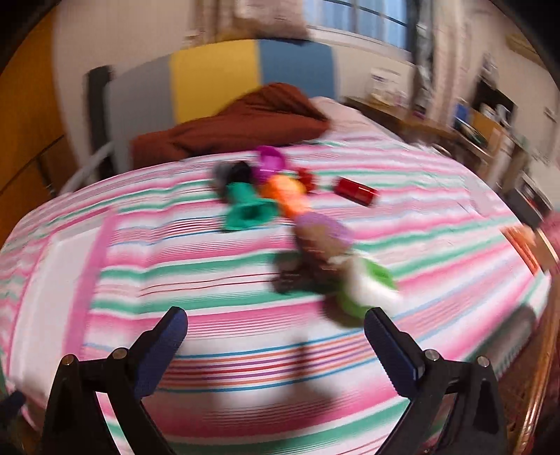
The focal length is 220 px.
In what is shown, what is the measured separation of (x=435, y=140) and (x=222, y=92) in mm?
1198

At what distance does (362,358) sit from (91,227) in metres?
0.407

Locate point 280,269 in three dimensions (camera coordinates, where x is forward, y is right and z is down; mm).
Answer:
(215, 5, 25)

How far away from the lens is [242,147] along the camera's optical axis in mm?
409

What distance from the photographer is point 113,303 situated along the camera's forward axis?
0.182m

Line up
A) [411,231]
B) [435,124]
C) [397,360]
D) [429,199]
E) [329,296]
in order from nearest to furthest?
1. [397,360]
2. [329,296]
3. [411,231]
4. [429,199]
5. [435,124]

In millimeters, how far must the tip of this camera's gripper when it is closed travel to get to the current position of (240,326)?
63

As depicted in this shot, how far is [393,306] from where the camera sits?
155 millimetres

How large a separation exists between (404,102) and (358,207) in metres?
1.391

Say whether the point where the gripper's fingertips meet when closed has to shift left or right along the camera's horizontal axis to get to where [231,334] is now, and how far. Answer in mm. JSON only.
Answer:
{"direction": "left", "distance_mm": 38}

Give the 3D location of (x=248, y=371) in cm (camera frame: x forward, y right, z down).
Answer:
(14.6, -2.1, 9.9)

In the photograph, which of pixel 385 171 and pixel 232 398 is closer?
pixel 232 398

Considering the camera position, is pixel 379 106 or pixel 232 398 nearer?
pixel 232 398

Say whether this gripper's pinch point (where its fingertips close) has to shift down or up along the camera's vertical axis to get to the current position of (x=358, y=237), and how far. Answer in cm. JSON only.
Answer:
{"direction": "up", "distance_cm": 4.6}

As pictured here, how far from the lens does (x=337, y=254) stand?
0.648ft

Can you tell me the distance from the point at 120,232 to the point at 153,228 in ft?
0.188

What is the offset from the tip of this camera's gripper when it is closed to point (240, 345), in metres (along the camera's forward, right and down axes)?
(0.031, -0.030, 0.047)

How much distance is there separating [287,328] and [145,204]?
11.75 inches

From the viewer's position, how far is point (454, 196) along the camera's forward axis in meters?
0.331

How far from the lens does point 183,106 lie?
28.68 inches

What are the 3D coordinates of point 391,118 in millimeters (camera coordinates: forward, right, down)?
(770, 547, -593)

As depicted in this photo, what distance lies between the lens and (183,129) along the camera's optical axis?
17.50 inches

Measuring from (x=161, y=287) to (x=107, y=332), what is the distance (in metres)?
0.083

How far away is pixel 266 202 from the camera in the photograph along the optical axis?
0.243m

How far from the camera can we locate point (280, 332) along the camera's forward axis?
0.555 feet

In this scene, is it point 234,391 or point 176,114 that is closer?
point 234,391

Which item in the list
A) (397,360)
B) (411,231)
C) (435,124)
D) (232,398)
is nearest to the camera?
(397,360)
